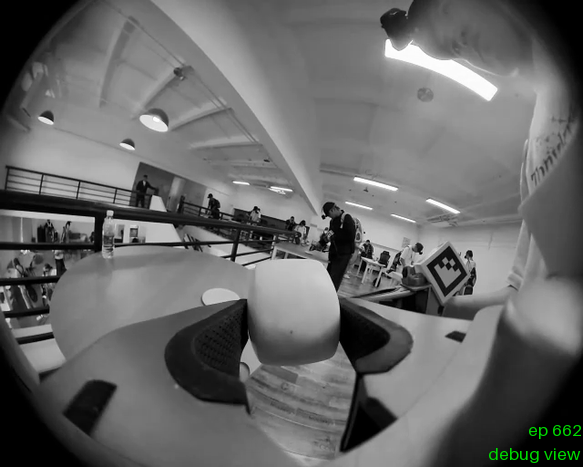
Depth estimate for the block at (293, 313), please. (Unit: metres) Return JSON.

{"value_m": 0.07}

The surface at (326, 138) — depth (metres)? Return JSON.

{"value_m": 3.27}

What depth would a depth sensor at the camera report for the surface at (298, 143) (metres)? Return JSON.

{"value_m": 2.48}

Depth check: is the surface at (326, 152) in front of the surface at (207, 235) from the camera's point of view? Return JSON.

{"value": true}

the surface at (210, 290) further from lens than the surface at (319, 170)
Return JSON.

{"value": false}

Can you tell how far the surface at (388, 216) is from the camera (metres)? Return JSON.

{"value_m": 6.11}

